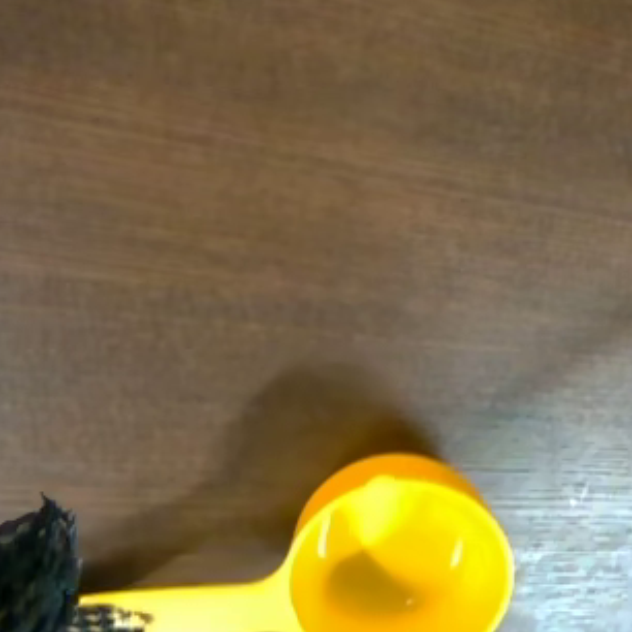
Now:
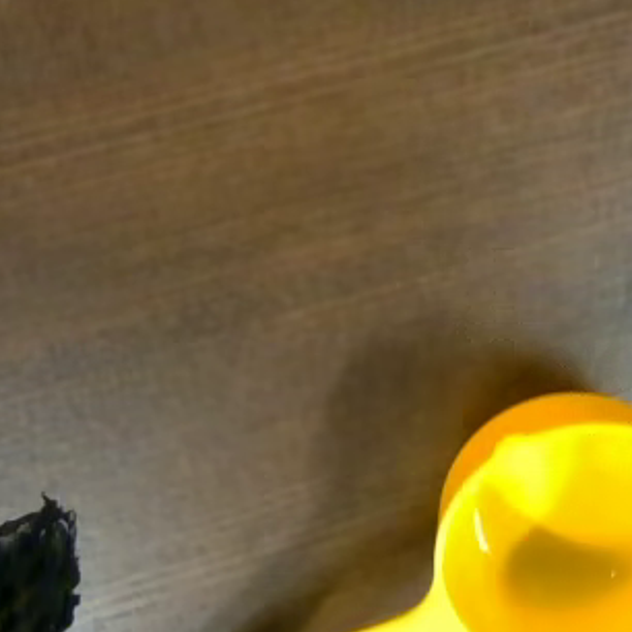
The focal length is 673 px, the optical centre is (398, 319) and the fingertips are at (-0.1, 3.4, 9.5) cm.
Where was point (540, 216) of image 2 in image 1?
[455, 324]
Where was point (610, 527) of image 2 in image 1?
[418, 567]
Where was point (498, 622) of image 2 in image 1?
[314, 612]
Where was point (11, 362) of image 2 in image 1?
[7, 274]
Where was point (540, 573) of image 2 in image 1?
[355, 585]
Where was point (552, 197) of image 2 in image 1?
[468, 314]
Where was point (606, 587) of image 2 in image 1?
[400, 610]
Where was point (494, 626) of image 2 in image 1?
[310, 614]
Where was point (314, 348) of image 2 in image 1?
[257, 356]
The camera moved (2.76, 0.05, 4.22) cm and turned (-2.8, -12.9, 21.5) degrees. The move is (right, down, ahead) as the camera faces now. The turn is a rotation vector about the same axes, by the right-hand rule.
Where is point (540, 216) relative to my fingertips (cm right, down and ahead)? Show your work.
Match in image 1: (455, 324)
Lens distortion: small
Corrected for the turn = (455, 324) rotated by (2.8, 12.9, -21.5) degrees = (601, 240)
Disparity in x = 601 - 540 = 61 px
Pixels from centre = 601 - 398 = 203 px
Depth = (focal length * move right - pixels from centre * move ahead) / disparity = (673 * 2.76 - 203 * 4.22) / 61 = (1857.48 - 856.66) / 61 = 1000.82 / 61 = 16.4 cm
Right of the camera = (x - centre x) * depth / focal length = (540 - 398) * 16.4 / 673 = 3.5 cm
Down from the camera = (y - centre y) * depth / focal length = (216 - 319) * 16.4 / 673 = -2.5 cm
Offset = (right, down, depth) - fingertips = (3.5, -2.5, 16.4) - (-0.1, 3.4, 9.5) = (3.6, -5.9, 6.9) cm
Would the fingertips close on that exact spot? no
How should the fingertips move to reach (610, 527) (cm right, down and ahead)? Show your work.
Match in image 1: (418, 567)
Lens distortion: small
Corrected for the turn = (418, 567) rotated by (2.8, 12.9, -21.5) degrees = (656, 488)
Disparity in x = 656 - 610 = 46 px
Pixels from centre = 656 - 398 = 258 px
Depth = (focal length * move right - pixels from centre * move ahead) / disparity = (673 * 2.76 - 258 * 4.22) / 46 = (1857.48 - 1088.76) / 46 = 768.72 / 46 = 16.7 cm
Right of the camera = (x - centre x) * depth / focal length = (610 - 398) * 16.7 / 673 = 5.3 cm
Down from the camera = (y - centre y) * depth / focal length = (527 - 319) * 16.7 / 673 = 5.2 cm
Offset = (right, down, depth) - fingertips = (5.3, 5.2, 16.7) - (-0.1, 3.4, 9.5) = (5.4, 1.8, 7.2) cm
Would the fingertips close on that exact spot? no
